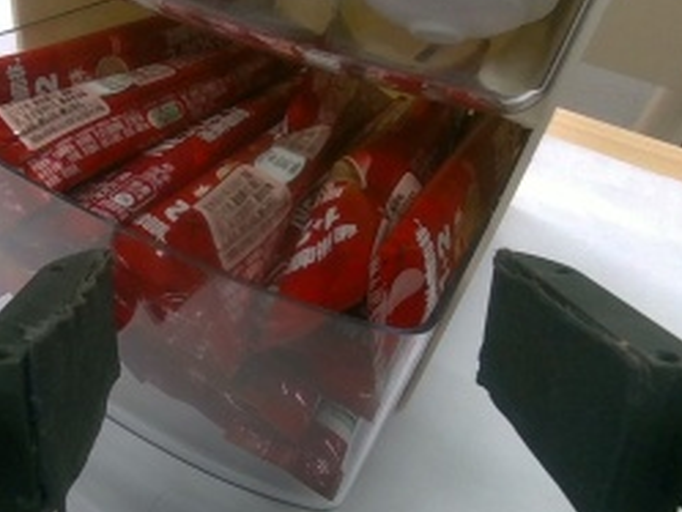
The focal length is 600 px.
The distance between the lens and the spot at pixel (516, 507) is 17 cm.
The camera is separated from the spot at pixel (568, 168) by 32 cm.
The spot at pixel (543, 376) is at a depth of 9 cm.
Seen from the camera, of the spot at pixel (469, 340) and the spot at pixel (47, 494) the further one is the spot at pixel (469, 340).
A straight line from the spot at pixel (516, 507) to the spot at pixel (469, 340) would be 6 cm long.
